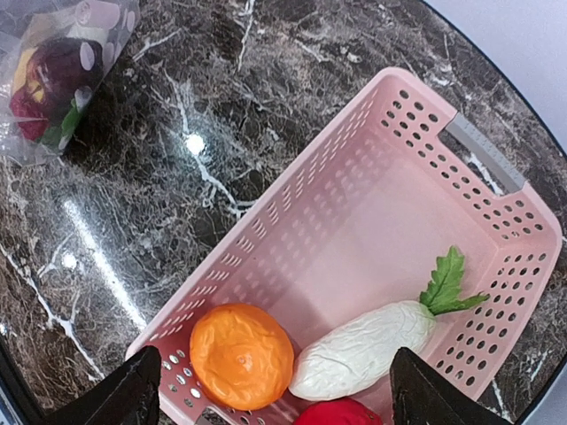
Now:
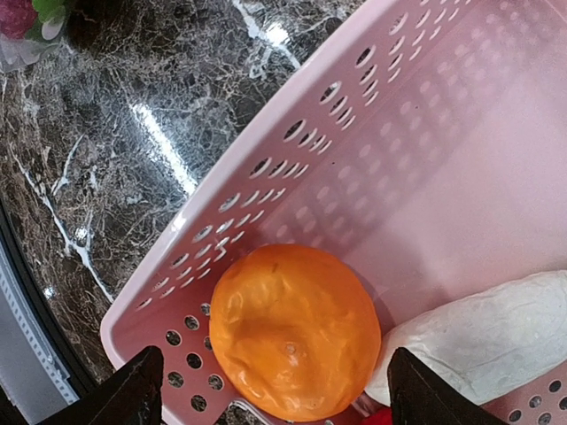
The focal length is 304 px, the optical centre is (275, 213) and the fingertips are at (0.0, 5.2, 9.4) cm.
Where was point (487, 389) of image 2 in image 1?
[364, 371]
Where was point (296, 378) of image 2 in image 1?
[248, 377]
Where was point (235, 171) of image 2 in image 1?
[217, 258]
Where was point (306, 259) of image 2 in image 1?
[245, 307]
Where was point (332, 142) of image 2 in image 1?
[254, 246]
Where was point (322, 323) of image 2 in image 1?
[258, 338]
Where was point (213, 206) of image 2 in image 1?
[204, 276]
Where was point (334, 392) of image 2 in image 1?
[271, 380]
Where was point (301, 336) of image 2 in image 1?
[248, 348]
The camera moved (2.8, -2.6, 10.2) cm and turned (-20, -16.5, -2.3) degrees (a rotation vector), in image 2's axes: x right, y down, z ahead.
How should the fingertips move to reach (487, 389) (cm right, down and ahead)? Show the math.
In image 1: (364, 371)
Lens distortion: too large to triangulate
Depth by eye ≈ 9.2 cm
Right of the camera ≈ 9.0 cm
Down from the camera ≈ 7.5 cm
Offset = (right, down, depth) − fingertips = (9.0, 7.5, 9.2) − (0.0, 5.2, 9.4) = (9.0, 2.3, -0.2) cm
Is that point where the fingertips would close? no
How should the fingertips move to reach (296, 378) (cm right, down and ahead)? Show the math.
In image 1: (248, 377)
Lens distortion: significant, but it mostly cancels in the depth
Without the rotation = (248, 377) rotated by (20, 16.5, 2.3) degrees = (331, 259)
Shift in y = 259 − 378 = -119 px
Pixels from centre = 259 − 213 = 46 px
Depth = (focal length × move down − pixels from centre × move ahead) / shift = (304 × (-2.6) − 46 × 10.2) / (-119) = (-790.4 − 469.2) / (-119) = -1259.6 / (-119) = 10.6 cm
Right of the camera ≈ 0.8 cm
Down from the camera ≈ 6.4 cm
Offset = (right, down, depth) − fingertips = (0.8, 6.4, 10.6) − (0.0, 5.2, 9.4) = (0.8, 1.2, 1.2) cm
Is that point where the fingertips would close? maybe
